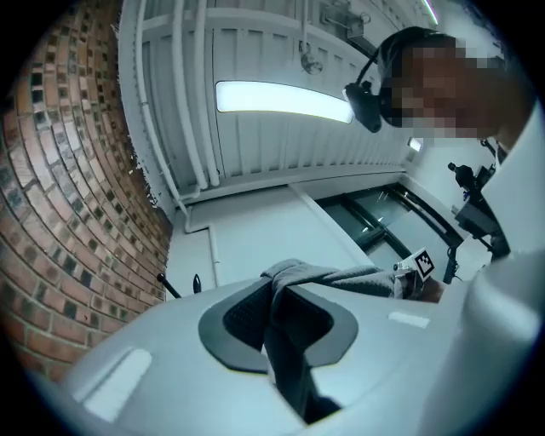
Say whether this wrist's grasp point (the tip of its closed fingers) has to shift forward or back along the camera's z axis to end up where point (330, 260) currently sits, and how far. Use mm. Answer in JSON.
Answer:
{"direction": "forward", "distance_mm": 736}

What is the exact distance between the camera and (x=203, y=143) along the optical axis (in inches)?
33.45

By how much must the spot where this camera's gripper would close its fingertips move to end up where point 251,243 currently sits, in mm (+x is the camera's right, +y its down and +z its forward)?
(-158, 146, 834)

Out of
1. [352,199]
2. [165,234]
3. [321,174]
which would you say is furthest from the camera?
[352,199]

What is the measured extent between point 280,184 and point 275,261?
973mm

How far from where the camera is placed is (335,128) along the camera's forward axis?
1.462m

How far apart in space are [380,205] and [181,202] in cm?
304.4

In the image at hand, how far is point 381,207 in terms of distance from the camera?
6.540ft

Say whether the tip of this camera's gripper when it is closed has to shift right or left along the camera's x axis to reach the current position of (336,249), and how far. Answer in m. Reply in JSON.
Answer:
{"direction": "right", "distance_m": 0.496}

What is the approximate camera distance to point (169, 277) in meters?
0.686

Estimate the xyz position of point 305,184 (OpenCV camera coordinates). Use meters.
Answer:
(0.444, -0.428, 1.638)

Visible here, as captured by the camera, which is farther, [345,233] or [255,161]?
[255,161]

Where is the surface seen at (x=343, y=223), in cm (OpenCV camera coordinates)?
(103.2, 9.9, 170.0)

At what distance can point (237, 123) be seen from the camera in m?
1.089

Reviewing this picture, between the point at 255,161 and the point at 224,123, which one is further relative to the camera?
the point at 255,161

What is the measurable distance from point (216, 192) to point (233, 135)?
605mm

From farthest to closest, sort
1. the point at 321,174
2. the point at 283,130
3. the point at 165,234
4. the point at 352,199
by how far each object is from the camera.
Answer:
the point at 352,199 → the point at 321,174 → the point at 283,130 → the point at 165,234

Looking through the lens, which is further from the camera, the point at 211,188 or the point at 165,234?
the point at 211,188

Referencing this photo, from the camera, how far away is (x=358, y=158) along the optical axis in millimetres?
2002

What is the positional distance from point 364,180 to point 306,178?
1409mm

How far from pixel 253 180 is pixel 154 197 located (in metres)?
0.948

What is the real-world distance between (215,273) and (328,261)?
767 mm

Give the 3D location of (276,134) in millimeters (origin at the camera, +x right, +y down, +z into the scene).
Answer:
(53, -927, 1294)

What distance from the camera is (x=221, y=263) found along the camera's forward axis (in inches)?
31.77

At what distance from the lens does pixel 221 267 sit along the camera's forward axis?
0.781m

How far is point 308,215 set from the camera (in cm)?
119.0

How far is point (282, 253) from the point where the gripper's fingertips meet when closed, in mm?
809
